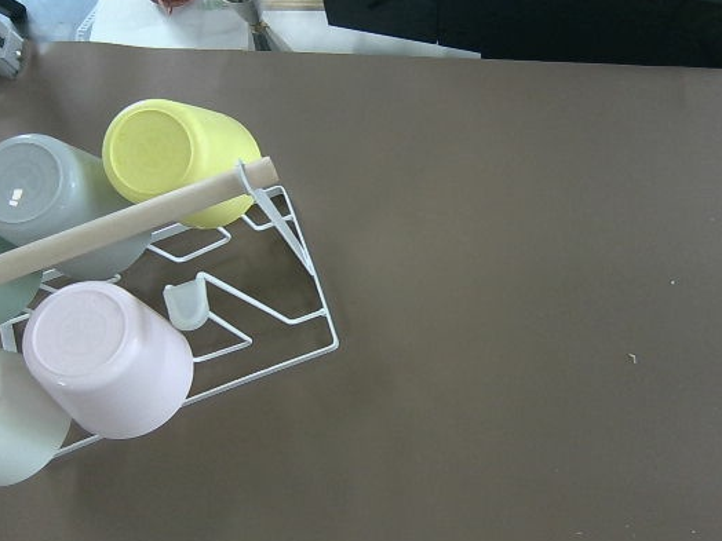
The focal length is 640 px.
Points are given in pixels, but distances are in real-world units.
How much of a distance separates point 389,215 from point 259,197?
17.1cm

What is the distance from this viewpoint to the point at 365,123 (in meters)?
0.507

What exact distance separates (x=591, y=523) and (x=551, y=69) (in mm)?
340

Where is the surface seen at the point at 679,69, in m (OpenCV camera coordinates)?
(0.252, -0.159, 0.494)

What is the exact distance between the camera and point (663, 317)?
44.7cm

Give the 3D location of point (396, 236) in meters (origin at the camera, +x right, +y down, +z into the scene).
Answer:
(0.027, -0.026, 0.481)

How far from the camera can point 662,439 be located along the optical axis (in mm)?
427

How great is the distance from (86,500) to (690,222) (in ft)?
1.560

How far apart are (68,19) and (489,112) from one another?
1432mm

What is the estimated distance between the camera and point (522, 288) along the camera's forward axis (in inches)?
18.20

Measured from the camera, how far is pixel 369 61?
20.48 inches

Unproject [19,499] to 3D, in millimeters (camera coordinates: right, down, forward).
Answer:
(-237, 159, 458)

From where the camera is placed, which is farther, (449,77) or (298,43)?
(298,43)

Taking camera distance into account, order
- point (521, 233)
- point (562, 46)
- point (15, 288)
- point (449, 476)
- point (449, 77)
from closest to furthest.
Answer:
point (15, 288)
point (449, 476)
point (521, 233)
point (449, 77)
point (562, 46)

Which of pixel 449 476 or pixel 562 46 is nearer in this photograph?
pixel 449 476

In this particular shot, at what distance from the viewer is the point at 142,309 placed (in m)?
0.332

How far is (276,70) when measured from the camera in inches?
20.70

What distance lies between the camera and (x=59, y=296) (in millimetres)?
321

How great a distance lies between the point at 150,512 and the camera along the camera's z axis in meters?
0.447

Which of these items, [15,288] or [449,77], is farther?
[449,77]

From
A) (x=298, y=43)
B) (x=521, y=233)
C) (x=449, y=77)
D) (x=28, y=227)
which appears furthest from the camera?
(x=298, y=43)

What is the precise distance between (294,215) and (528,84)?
212 mm

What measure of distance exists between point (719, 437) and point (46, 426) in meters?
0.422
